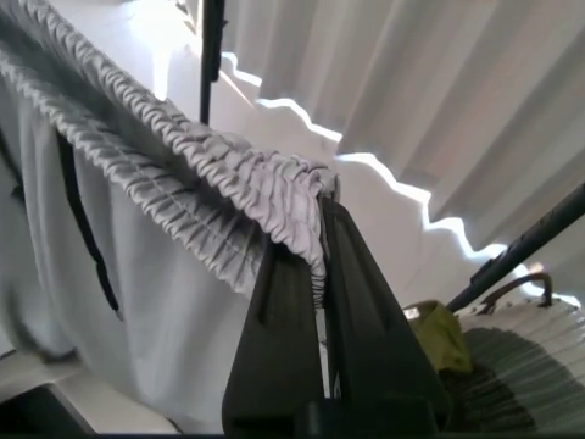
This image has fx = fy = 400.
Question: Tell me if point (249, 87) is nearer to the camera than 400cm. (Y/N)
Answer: Y

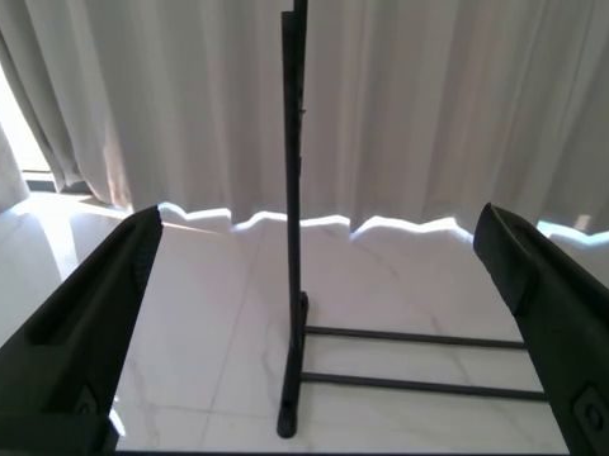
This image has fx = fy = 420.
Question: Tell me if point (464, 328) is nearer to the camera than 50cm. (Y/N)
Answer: N

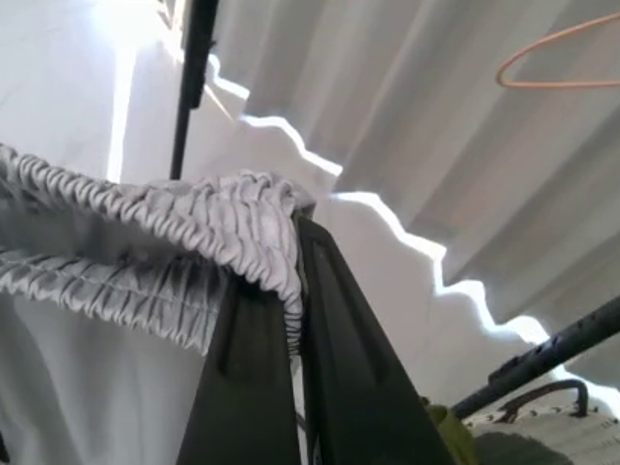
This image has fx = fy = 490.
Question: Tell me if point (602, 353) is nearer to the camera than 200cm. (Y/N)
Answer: Y

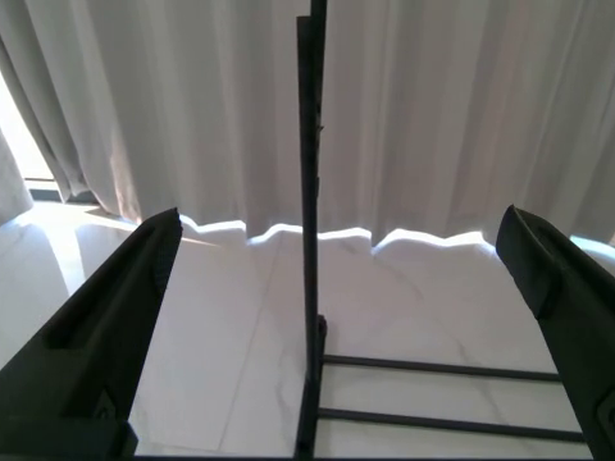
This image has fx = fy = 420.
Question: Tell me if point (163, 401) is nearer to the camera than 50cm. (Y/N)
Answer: N

